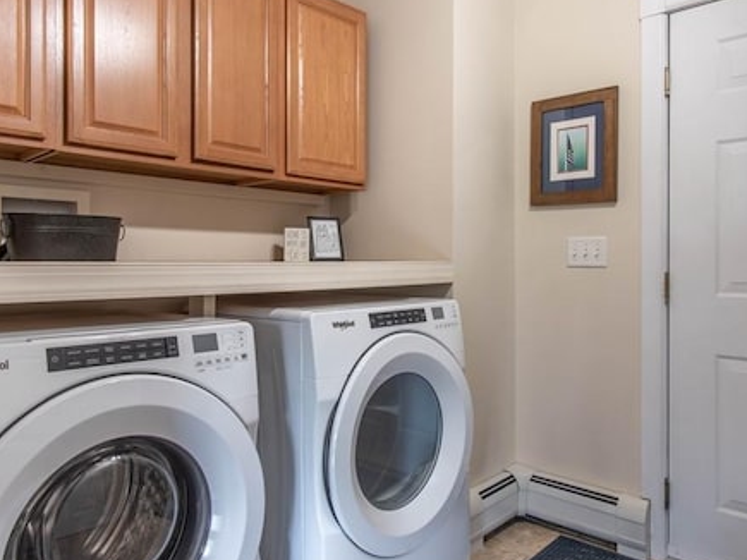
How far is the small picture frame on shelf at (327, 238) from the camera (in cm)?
220.1
